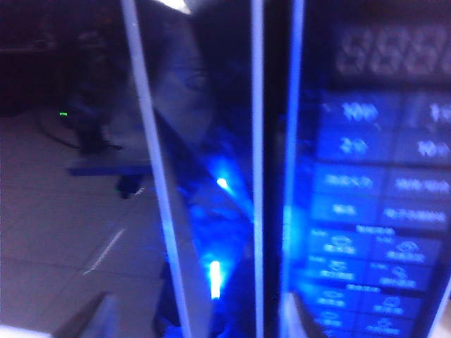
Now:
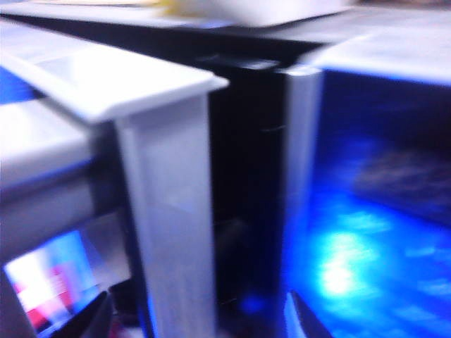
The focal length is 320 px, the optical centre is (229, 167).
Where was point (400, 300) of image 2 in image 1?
[395, 172]
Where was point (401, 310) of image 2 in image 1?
[396, 182]
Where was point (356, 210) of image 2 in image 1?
[348, 97]
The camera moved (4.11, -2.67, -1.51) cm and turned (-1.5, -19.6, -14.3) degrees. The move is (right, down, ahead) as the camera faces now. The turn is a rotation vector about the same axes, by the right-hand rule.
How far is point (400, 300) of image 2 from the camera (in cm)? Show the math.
In image 1: (395, 172)
Lens distortion: small
Without the rotation = (395, 172) rotated by (1.5, 19.6, 14.3) degrees = (562, 233)
Parallax in x = 562 - 400 = 162 px
Pixels from centre = 562 - 229 = 333 px
Depth = (focal length * move right - pixels from centre * move ahead) / parallax = (320 * 4.11 - 333 * (-1.51)) / 162 = (1315.2 - (-502.83)) / 162 = 1818.03 / 162 = 11.2 cm
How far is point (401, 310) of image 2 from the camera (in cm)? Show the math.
In image 1: (396, 182)
Lens distortion: small
Without the rotation = (396, 182) rotated by (1.5, 19.6, 14.3) degrees = (560, 246)
Parallax in x = 560 - 401 = 159 px
Pixels from centre = 560 - 229 = 331 px
Depth = (focal length * move right - pixels from centre * move ahead) / parallax = (320 * 4.11 - 331 * (-1.51)) / 159 = (1315.2 - (-499.81)) / 159 = 1815.01 / 159 = 11.4 cm
